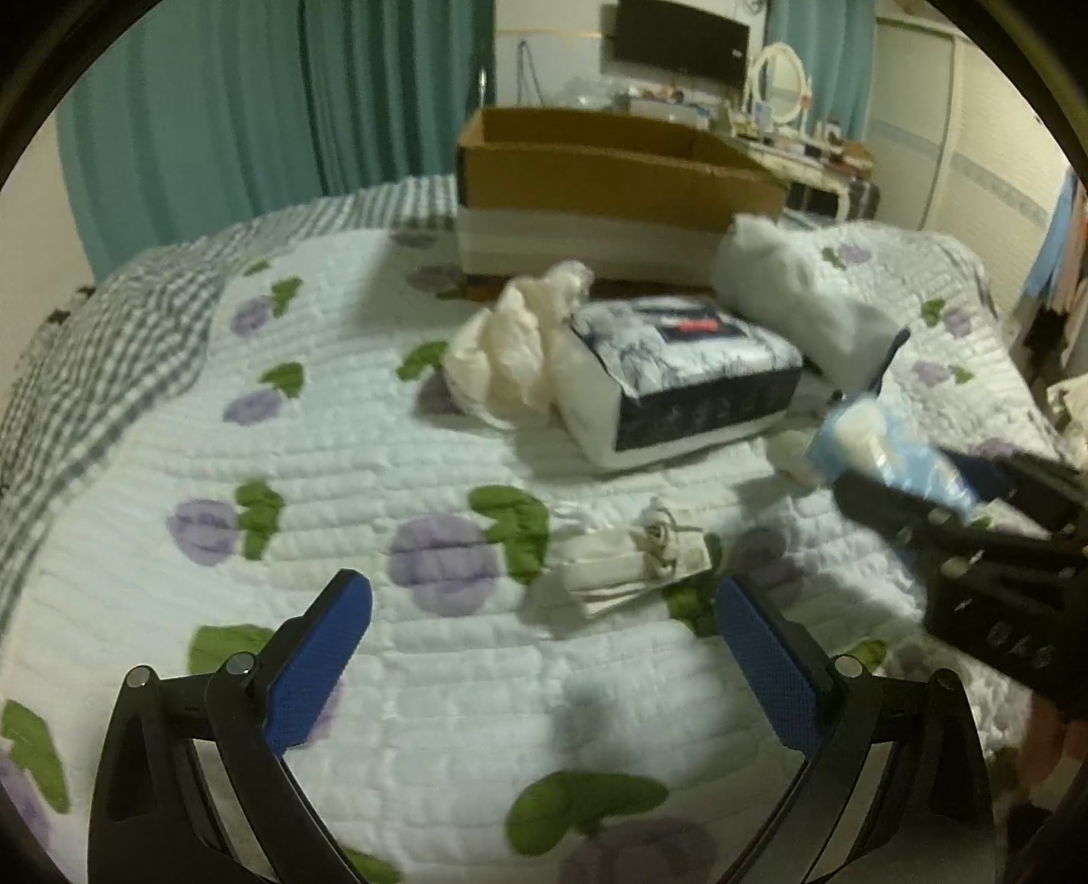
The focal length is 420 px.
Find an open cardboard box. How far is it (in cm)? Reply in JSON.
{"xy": [606, 184], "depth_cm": 20.6}
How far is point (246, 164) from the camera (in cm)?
90.3
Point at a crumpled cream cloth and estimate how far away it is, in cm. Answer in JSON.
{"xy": [517, 347], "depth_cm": 19.2}
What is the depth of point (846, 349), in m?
0.17
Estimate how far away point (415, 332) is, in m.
0.27
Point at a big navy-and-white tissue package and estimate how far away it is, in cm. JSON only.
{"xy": [681, 375], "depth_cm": 16.1}
